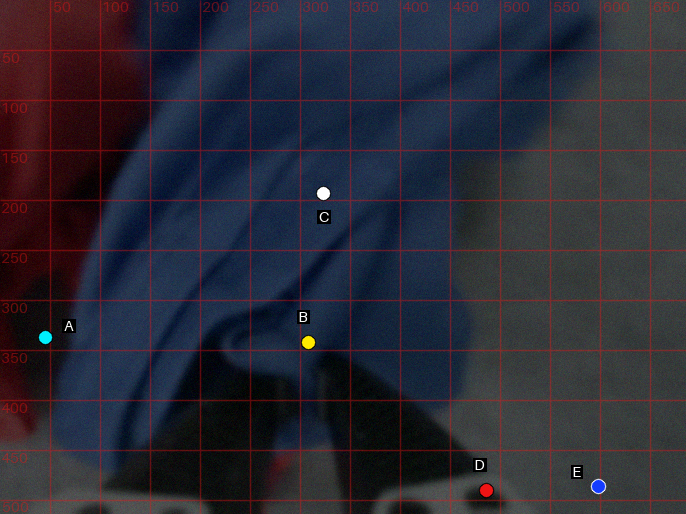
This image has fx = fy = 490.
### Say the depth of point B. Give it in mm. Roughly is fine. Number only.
116

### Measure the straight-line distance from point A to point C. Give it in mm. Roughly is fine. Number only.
131

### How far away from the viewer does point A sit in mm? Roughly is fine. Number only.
179

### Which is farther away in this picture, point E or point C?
point E

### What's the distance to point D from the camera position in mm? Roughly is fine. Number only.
74

